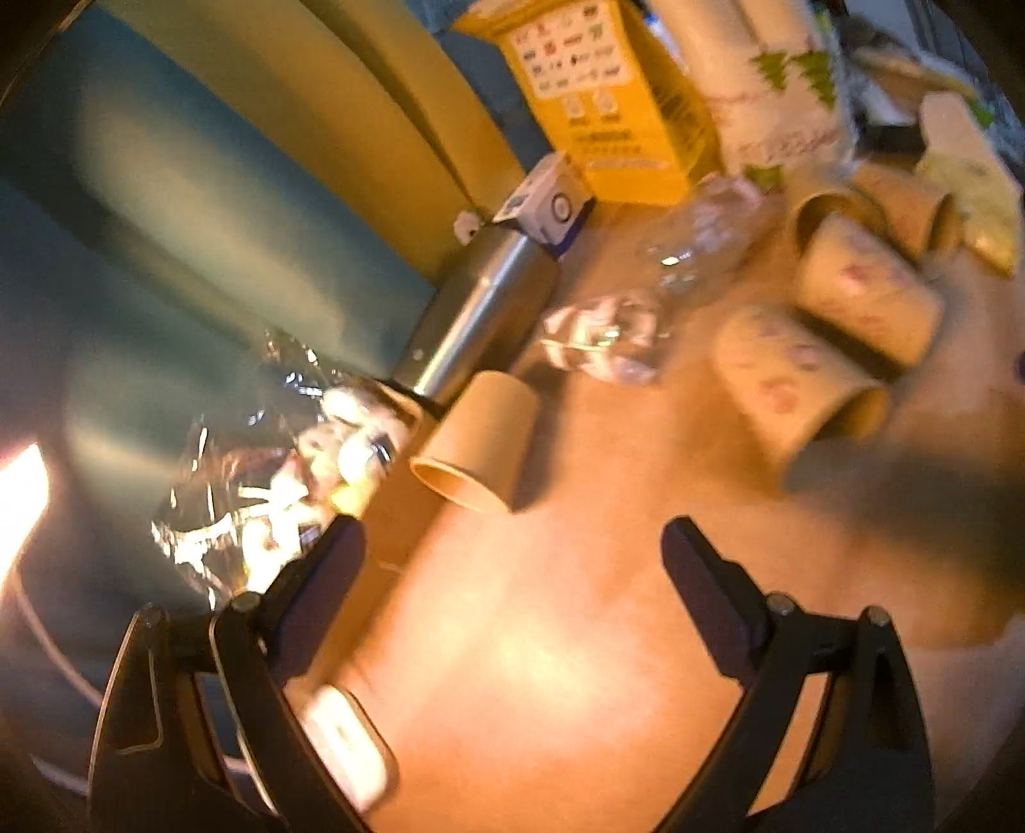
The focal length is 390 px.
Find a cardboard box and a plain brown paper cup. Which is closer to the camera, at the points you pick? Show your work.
Cardboard box: pixel (549, 206), depth ≈ 34.8 cm
Plain brown paper cup: pixel (471, 461), depth ≈ 22.2 cm
Comparison: 22.2 < 34.8
Closer: plain brown paper cup
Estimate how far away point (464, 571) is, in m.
0.250
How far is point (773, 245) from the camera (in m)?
0.242
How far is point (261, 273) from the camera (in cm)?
21.5
